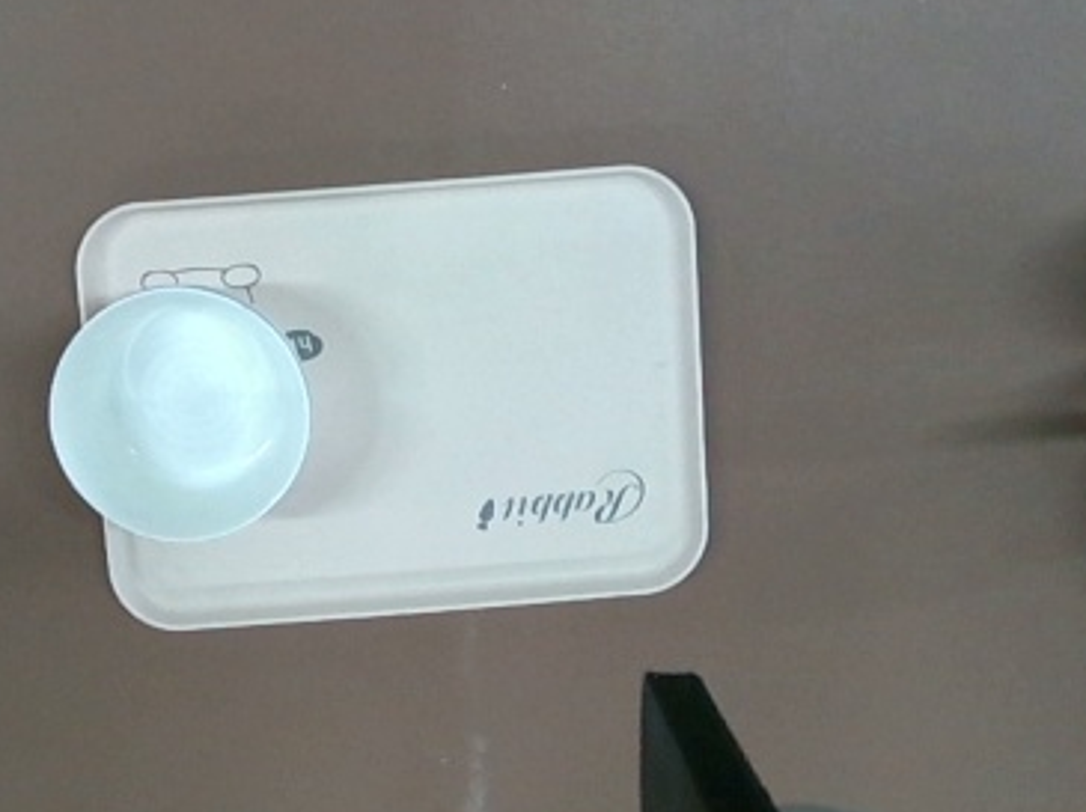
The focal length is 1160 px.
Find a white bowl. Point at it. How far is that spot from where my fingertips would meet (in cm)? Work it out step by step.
Where the fingertips would meet: at (305, 698), depth ≈ 16.4 cm
White bowl: at (180, 397), depth ≈ 56.8 cm
Ahead = object depth − fingertip depth = 56.8 − 16.4 = 40.4 cm
Right of the fingertips ≈ -8.7 cm
Down from the fingertips ≈ 0.4 cm
Distance = √(ahead² + right² + down²) = √(40.4² + (-8.7)² + 0.4²) = 41.3 cm
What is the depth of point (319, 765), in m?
0.608
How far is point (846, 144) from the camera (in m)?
0.571
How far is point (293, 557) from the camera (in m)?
0.593
